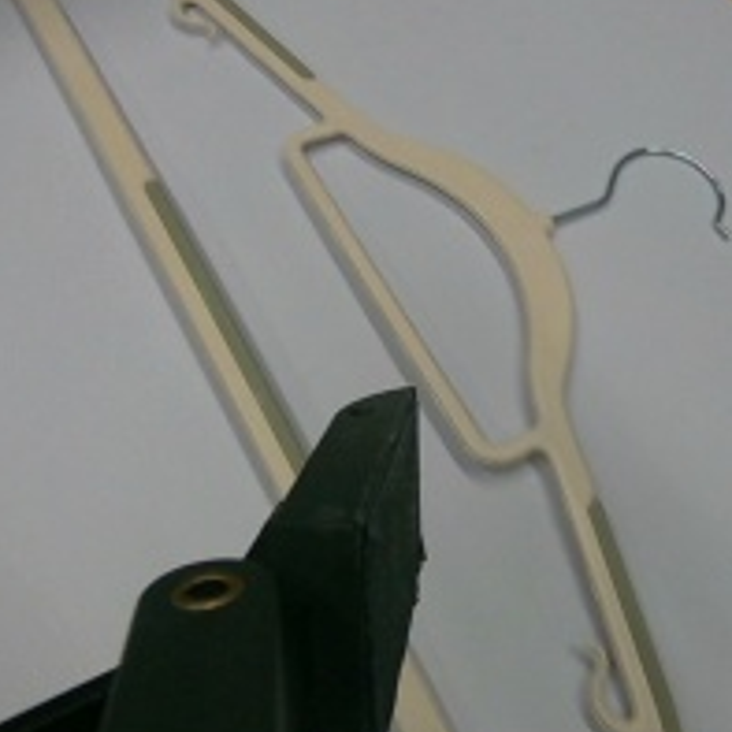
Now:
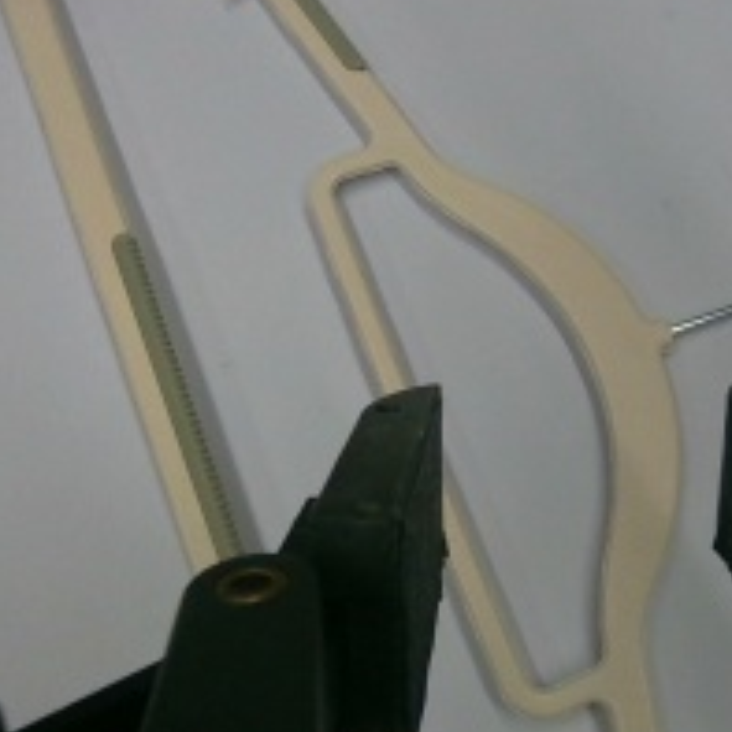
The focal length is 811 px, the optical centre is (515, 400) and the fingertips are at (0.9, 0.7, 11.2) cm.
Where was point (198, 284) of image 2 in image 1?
[209, 213]
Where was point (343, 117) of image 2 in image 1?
[301, 108]
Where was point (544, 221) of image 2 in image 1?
[452, 160]
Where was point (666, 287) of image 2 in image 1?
[543, 194]
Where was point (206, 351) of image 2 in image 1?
[220, 255]
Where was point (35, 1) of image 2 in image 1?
[72, 50]
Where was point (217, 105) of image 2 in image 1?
[209, 105]
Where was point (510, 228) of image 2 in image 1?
[429, 164]
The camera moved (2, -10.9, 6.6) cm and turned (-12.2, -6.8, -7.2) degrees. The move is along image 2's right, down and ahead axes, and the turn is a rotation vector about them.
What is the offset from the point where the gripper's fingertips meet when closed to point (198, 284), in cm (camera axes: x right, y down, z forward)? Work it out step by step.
Same point in image 1: (209, 213)
Lens distortion: small
With the camera's turn undone = (209, 213) rotated by (12.2, 6.8, 7.2) degrees = (333, -4)
Disparity in y = -4 − 284 = -288 px
Pixels from centre = -4 − 400 = -404 px
Depth = (focal length × move down − pixels from centre × move ahead) ÷ disparity = (811 × (-10.9) − (-404) × 6.6) ÷ (-288) = (-8839.9 − (-2666.4)) ÷ (-288) = -6173.5 ÷ (-288) = 21.4 cm
Right of the camera = (x − centre x) × depth ÷ focal length = (198 − 515) × 21.4 ÷ 811 = -8.4 cm
Down from the camera = (y − centre y) × depth ÷ focal length = (284 − 400) × 21.4 ÷ 811 = -3.1 cm
Offset = (right, down, depth) − fingertips = (-8.4, -3.1, 21.4) − (0.9, 0.7, 11.2) = (-9.3, -3.8, 10.2) cm
Between the fingers? no
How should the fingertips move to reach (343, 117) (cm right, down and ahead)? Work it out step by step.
Same point in image 1: (301, 108)
Lens distortion: small
With the camera's turn undone = (301, 108) rotated by (12.2, 6.8, 7.2) degrees = (436, -119)
Disparity in y = -119 − 117 = -236 px
Pixels from centre = -119 − 400 = -519 px
Depth = (focal length × move down − pixels from centre × move ahead) ÷ disparity = (811 × (-10.9) − (-519) × 6.6) ÷ (-236) = (-8839.9 − (-3425.4)) ÷ (-236) = -5414.5 ÷ (-236) = 22.9 cm
Right of the camera = (x − centre x) × depth ÷ focal length = (343 − 515) × 22.9 ÷ 811 = -4.9 cm
Down from the camera = (y − centre y) × depth ÷ focal length = (117 − 400) × 22.9 ÷ 811 = -8.0 cm
Offset = (right, down, depth) − fingertips = (-4.9, -8.0, 22.9) − (0.9, 0.7, 11.2) = (-5.8, -8.7, 11.7) cm
Between the fingers? no
